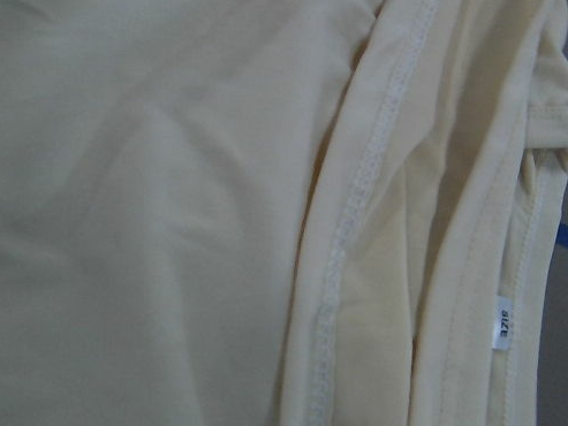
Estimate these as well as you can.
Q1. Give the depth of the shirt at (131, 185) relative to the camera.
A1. Approximately 14.8 cm

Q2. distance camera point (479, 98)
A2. Approximately 21.1 cm

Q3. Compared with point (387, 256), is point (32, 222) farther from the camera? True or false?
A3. False

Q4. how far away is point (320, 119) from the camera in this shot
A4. Approximately 18.6 cm

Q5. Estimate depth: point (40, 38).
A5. Approximately 14.9 cm

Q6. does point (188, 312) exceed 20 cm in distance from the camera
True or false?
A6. False

